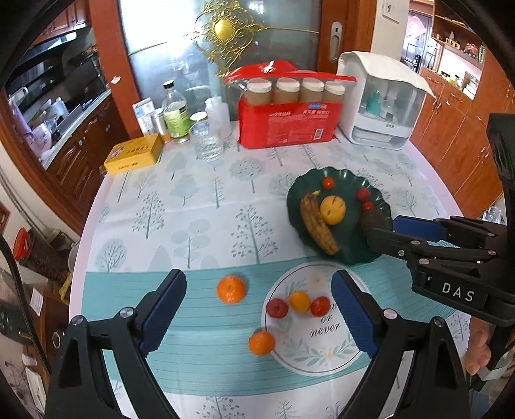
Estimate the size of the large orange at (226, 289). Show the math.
Real size ≈ 4.4 cm
Opposite edges: (216, 289), (245, 289)
Size in the image = 245 - 216 = 29 px
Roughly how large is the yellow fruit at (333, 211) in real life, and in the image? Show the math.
Real size ≈ 5.2 cm
Opposite edges: (328, 196), (337, 223)
Size in the image = sqrt((337 - 328)^2 + (223 - 196)^2) = 28 px
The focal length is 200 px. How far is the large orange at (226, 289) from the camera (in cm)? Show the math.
Distance from the camera = focal length * real size / size in the image = 200 * 4.4 / 29 = 30.3 cm
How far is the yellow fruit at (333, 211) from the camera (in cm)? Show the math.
Distance from the camera = focal length * real size / size in the image = 200 * 5.2 / 28 = 37.1 cm
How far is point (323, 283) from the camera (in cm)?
31.8
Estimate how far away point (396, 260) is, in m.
0.33
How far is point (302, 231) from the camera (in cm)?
35.1
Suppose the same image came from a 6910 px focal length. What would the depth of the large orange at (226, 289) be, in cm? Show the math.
Distance from the camera = focal length * real size / size in the image = 6910 * 4.4 / 29 = 1048.4 cm
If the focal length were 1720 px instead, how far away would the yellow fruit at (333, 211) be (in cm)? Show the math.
Distance from the camera = focal length * real size / size in the image = 1720 * 5.2 / 28 = 319.4 cm
